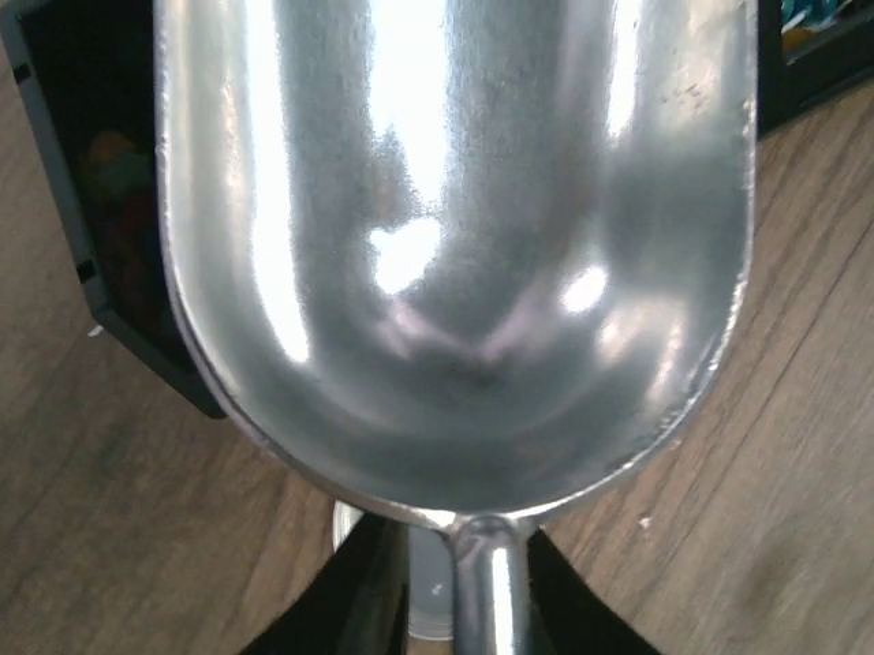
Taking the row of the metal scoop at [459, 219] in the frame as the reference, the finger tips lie below it.
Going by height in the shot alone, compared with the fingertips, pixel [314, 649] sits lower.
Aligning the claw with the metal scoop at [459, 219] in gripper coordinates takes 3mm right and 45mm up.
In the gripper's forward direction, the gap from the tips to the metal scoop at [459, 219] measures 42mm.
